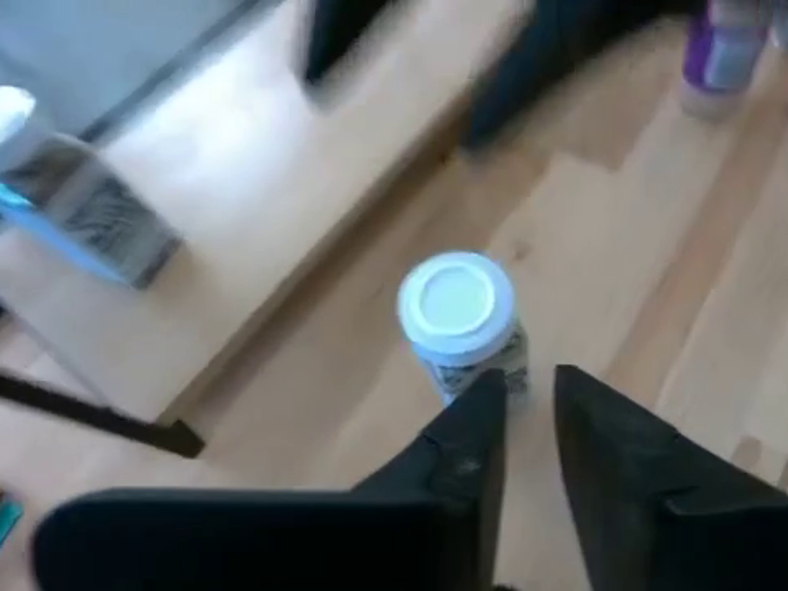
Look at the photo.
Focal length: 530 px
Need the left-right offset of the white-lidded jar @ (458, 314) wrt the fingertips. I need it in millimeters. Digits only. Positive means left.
16

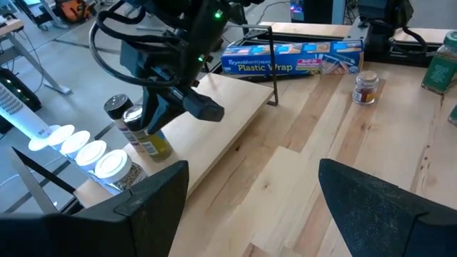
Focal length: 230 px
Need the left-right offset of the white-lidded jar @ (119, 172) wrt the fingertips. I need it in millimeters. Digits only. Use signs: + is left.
149

